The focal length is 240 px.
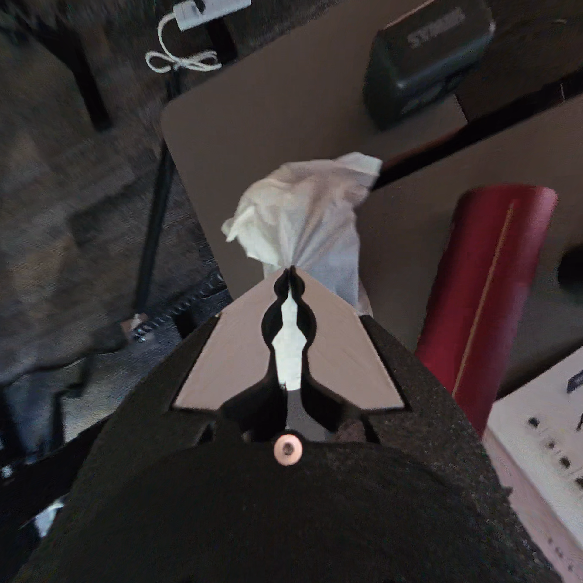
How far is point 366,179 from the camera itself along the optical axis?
6.90 inches

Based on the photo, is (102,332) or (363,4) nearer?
(363,4)

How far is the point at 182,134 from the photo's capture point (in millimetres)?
259

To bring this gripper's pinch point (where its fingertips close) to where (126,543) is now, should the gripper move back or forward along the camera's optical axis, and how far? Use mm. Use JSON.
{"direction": "back", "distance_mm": 113}

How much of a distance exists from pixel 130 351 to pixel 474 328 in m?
1.236

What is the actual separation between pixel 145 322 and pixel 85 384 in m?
0.507

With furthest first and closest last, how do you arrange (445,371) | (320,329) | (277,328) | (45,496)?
(45,496) > (445,371) > (277,328) > (320,329)

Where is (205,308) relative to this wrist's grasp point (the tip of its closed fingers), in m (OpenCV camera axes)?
(-0.356, 0.087, 0.859)

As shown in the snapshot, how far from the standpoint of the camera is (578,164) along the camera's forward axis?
0.212 m

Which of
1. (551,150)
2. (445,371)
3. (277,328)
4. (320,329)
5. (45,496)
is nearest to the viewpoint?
(320,329)

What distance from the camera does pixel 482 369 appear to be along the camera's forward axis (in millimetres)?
175

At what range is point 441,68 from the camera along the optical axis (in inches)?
6.91

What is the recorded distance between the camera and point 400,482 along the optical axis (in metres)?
0.047

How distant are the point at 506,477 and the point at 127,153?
1.421 metres

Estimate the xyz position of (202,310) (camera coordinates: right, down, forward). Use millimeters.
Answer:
(-367, 79, 1014)

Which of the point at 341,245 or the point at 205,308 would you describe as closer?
the point at 341,245

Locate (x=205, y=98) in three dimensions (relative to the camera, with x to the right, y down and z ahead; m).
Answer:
(-0.090, -0.201, 0.255)

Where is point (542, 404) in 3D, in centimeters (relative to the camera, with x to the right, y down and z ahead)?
(22.3, 10.0, 21.7)

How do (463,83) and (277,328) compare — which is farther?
(463,83)

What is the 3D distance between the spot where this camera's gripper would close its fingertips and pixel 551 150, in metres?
0.261

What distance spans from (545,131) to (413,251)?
149 mm

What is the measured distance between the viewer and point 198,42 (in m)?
0.982

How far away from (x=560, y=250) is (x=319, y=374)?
0.277 meters

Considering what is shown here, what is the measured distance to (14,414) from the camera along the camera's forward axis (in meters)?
1.144

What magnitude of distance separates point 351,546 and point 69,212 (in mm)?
1486

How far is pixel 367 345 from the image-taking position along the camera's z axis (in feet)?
0.268

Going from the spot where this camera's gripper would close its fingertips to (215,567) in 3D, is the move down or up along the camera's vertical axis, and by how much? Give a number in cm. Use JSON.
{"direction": "down", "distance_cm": 5.7}
